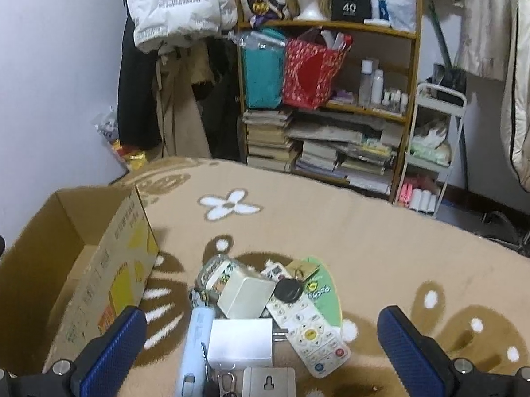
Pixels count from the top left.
(1) Poking the cardboard box @ (x=50, y=277) so it moves away from the image's vertical centre line: right or left side?
[A] right [B] left
Solution: [A] right
(2) If you pull the cardboard box @ (x=50, y=277) toward the centre of the photo, on which side of it are you, left or right?
[A] left [B] right
Solution: [B] right
